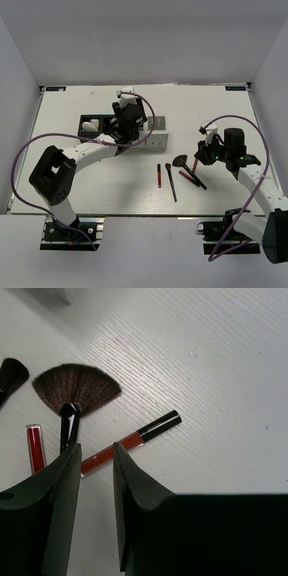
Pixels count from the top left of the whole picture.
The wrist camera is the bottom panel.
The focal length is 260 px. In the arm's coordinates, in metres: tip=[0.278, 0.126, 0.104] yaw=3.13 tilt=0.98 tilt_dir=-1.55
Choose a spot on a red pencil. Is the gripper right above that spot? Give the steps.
Red pencil: at (144, 432)
Spot straight below the gripper: (106, 447)
Gap right in the picture ≈ 0.034 m
Gap up in the picture ≈ 0.013 m
Picture right, in the arm's axes = (cos(yaw), sin(yaw)) = (cos(3.13), sin(3.13)) = (-1.000, 0.012)
Picture up, in the arm's axes = (-sin(yaw), cos(yaw)) = (-0.012, -1.000)
Move = gap right × picture right + gap up × picture up = 0.034 × (-1.000, 0.012) + 0.013 × (-0.012, -1.000) = (-0.034, -0.013) m
New position = tip + move = (0.278, 0.126) + (-0.034, -0.013) = (0.244, 0.113) m
Length of the move = √((-0.034)² + (-0.013)²) = 0.036 m
Lined up (within 0.02 m)? 0.036 ≥ 0.02, so no
